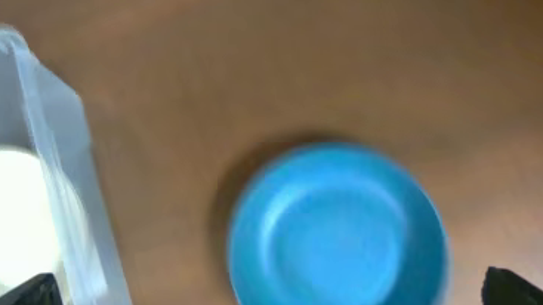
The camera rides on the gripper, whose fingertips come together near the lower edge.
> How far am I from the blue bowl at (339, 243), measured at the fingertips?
approximately 41.4 cm
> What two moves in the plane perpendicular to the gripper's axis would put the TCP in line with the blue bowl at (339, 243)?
7.8 cm to the right, then 24.5 cm down
